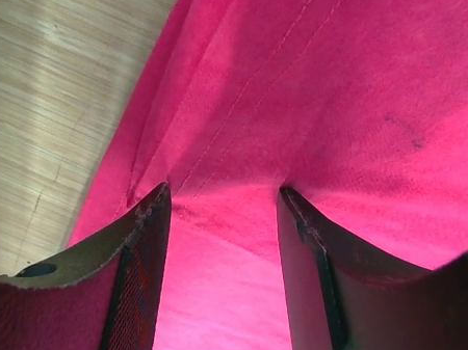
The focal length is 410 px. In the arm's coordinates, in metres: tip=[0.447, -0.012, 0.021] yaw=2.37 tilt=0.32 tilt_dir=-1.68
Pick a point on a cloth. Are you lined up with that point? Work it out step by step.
Cloth: at (349, 56)
Where the gripper would land: (229, 188)
Gap right in the image ≈ 0.034 m
Gap up in the image ≈ 0.057 m
Image right, in the arm's axes = (cos(yaw), sin(yaw)) = (cos(2.37), sin(2.37)) = (-0.717, 0.697)
Image up, in the arm's axes = (-sin(yaw), cos(yaw)) = (-0.697, -0.717)
Move = gap right * image right + gap up * image up = 0.034 * (-0.717, 0.697) + 0.057 * (-0.697, -0.717) = (-0.064, -0.017) m
Goal = tip + move = (0.447, -0.012) + (-0.064, -0.017) = (0.383, -0.029) m
Distance to move = sqrt((-0.064)^2 + (-0.017)^2) = 0.066 m
Lined up (within 0.02 m)? 0.066 >= 0.02, so no
